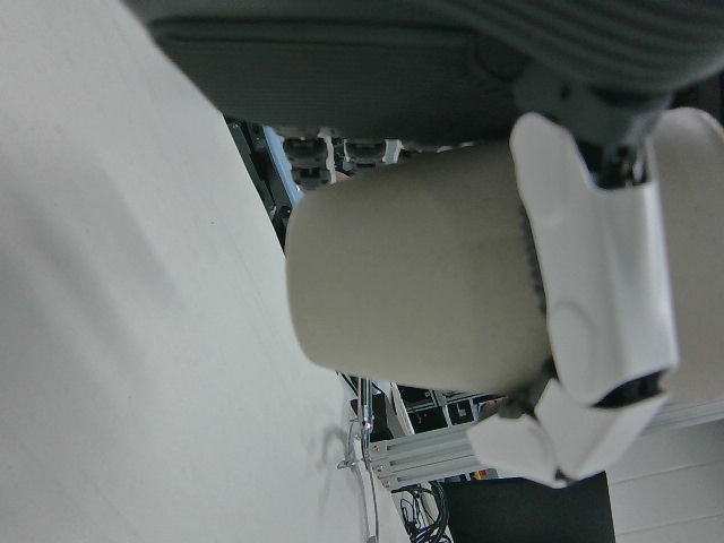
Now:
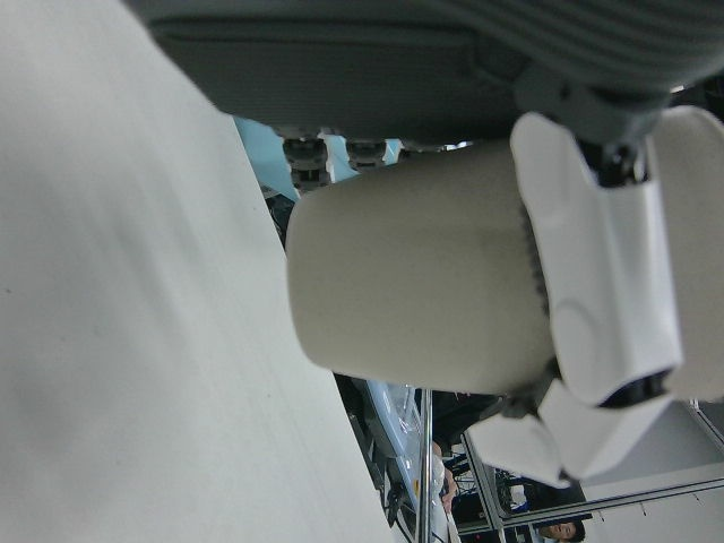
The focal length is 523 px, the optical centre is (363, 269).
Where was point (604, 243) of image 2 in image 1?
moved
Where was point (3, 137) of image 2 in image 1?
out of view
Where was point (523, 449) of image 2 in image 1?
on the gripper
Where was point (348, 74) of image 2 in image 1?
on the gripper
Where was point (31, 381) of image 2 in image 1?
out of view
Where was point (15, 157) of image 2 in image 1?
out of view
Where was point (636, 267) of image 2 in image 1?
moved
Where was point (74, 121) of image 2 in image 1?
out of view
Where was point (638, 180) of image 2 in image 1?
on the gripper
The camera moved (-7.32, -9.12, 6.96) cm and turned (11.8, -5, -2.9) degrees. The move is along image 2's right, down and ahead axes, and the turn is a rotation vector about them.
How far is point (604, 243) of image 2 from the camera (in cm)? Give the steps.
Same point in image 1: it moved, so can't triangulate
Estimated depth ≈ 7.2 cm
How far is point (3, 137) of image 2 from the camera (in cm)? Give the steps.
Same point in image 1: out of view, so can't triangulate
Estimated depth ≈ 16.2 cm
